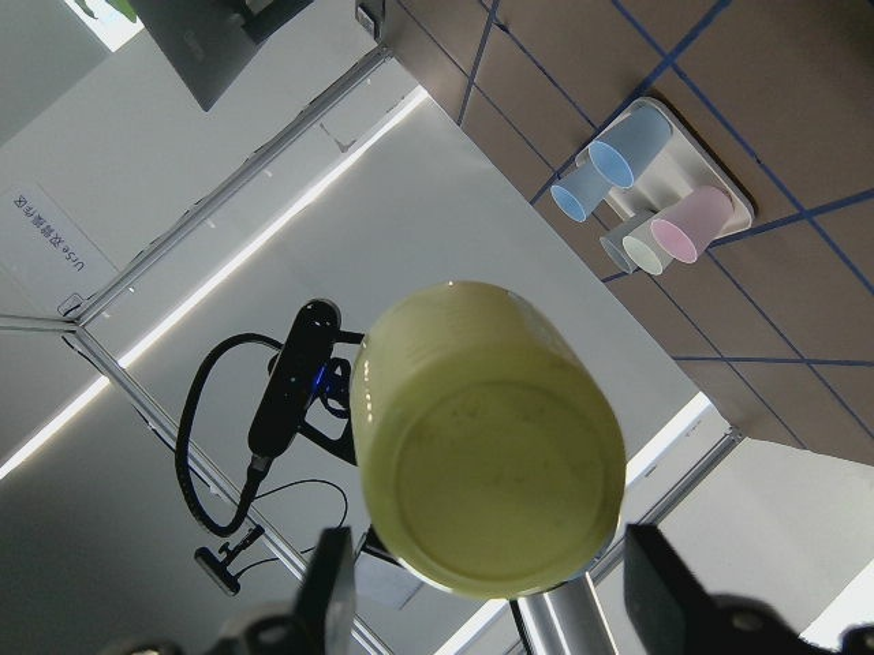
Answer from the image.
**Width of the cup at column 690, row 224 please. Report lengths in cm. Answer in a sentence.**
From the image, the width of the cup at column 690, row 224 is estimated at 6.5 cm.

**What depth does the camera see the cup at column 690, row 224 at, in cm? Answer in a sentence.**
Looking through the camera, the cup at column 690, row 224 is about 80.4 cm away.

